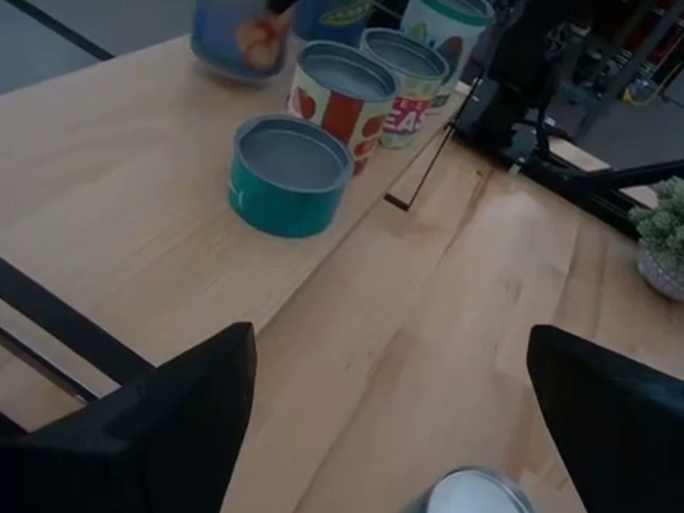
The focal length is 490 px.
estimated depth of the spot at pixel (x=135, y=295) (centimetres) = 21.1
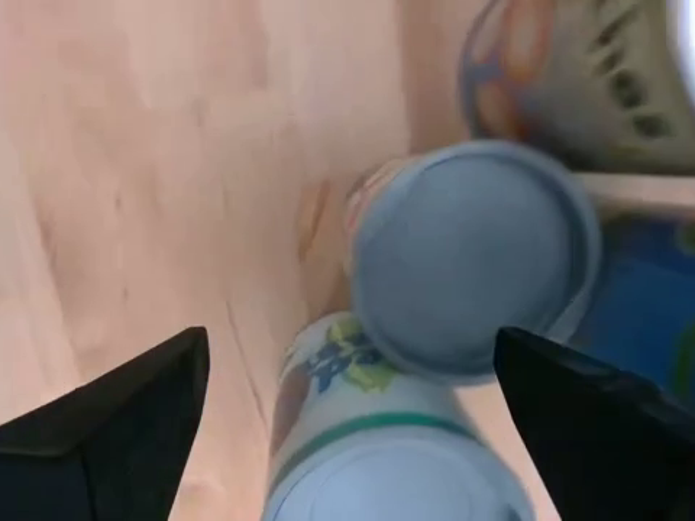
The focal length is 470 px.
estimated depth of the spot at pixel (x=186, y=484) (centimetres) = 18.5
